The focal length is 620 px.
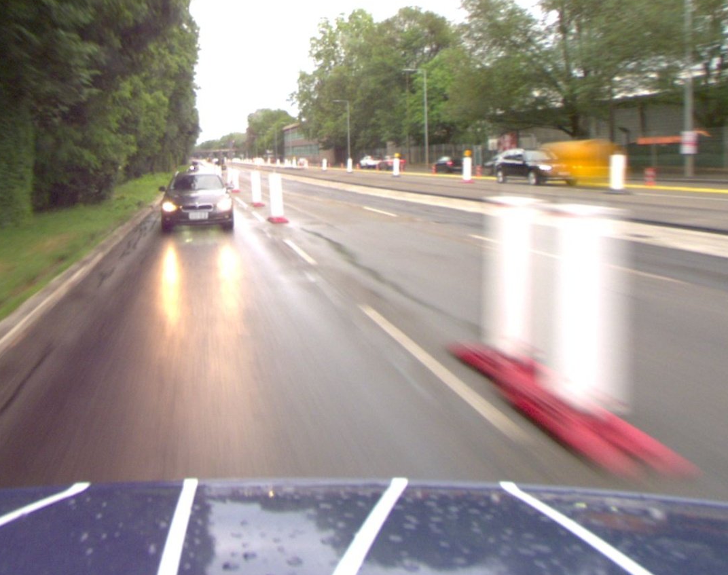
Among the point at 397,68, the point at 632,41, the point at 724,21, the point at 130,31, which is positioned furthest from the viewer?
the point at 397,68

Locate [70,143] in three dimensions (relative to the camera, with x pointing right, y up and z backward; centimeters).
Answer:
(-975, 461, -1860)

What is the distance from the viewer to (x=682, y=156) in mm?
40094

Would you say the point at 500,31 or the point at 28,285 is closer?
the point at 28,285

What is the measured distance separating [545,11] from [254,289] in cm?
3972

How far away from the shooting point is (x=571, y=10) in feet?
140

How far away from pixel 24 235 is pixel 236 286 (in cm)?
702

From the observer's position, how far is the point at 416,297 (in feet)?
28.0

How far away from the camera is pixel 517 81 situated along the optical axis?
42.2 meters

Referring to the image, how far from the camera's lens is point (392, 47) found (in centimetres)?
7911

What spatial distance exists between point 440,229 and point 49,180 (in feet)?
43.6

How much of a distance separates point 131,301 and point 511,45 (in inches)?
1658

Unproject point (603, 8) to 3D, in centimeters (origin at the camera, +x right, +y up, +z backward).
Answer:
(1378, 1692, -4006)

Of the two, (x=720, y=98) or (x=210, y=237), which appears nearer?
(x=210, y=237)

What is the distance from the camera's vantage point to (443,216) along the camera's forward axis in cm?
1915

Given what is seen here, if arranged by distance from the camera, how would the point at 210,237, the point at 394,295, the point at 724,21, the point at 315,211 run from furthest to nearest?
the point at 724,21 > the point at 315,211 > the point at 210,237 > the point at 394,295

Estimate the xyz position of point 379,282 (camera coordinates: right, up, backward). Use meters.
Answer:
(0.12, 0.09, -9.46)

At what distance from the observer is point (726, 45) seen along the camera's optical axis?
107ft

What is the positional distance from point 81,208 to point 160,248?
404 inches

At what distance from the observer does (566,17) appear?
44489mm

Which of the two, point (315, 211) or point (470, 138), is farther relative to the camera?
point (470, 138)

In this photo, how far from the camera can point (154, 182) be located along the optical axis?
35788mm

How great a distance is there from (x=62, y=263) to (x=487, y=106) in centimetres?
4748
